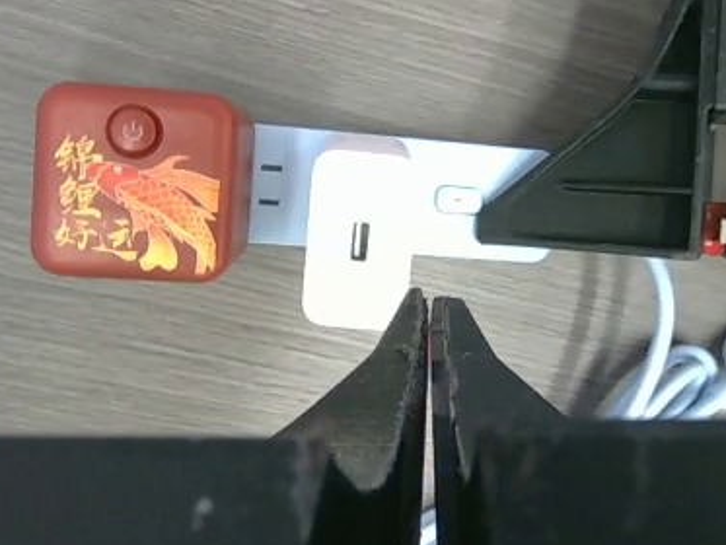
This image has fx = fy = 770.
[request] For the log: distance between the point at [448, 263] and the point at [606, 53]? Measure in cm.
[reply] 11.7 cm
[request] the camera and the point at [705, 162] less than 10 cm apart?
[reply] no
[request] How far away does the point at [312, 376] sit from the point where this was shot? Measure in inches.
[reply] 12.8 in
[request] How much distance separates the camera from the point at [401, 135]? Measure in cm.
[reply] 32.0 cm
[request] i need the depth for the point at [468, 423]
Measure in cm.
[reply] 8.4 cm
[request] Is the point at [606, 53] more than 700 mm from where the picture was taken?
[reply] no
